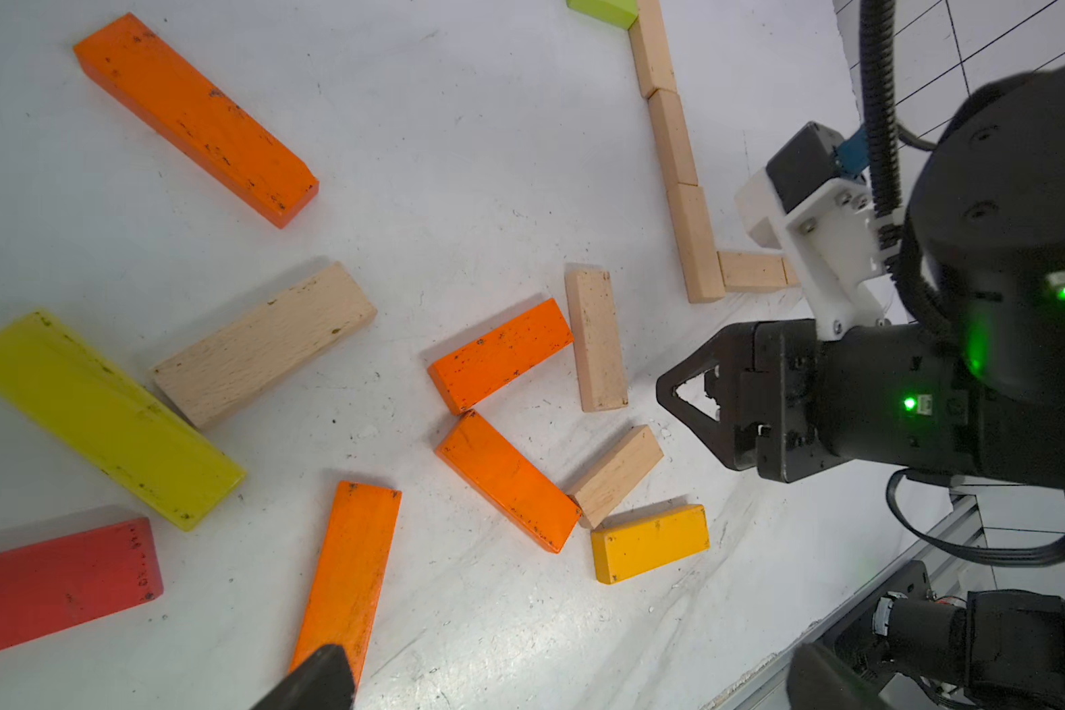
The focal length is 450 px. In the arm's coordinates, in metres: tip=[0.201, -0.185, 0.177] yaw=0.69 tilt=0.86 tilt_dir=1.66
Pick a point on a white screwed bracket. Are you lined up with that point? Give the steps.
White screwed bracket: at (814, 223)
Spot straight below the gripper: (386, 575)
Gap right in the picture ≈ 0.150 m
Gap up in the picture ≈ 0.150 m
Picture right, in the arm's axes = (cos(yaw), sin(yaw)) = (cos(0.69), sin(0.69)) = (0.771, 0.637)
Picture up, in the arm's axes = (-sin(yaw), cos(yaw)) = (-0.637, 0.771)
Move = gap right × picture right + gap up × picture up = 0.150 × (0.771, 0.637) + 0.150 × (-0.637, 0.771) = (0.020, 0.211) m
Goal = tip + move = (0.201, -0.185) + (0.020, 0.211) = (0.221, 0.026) m
Length of the move = √(0.020² + 0.211²) = 0.212 m
Lined up (within 0.02 m)? 0.212 ≥ 0.02, so no
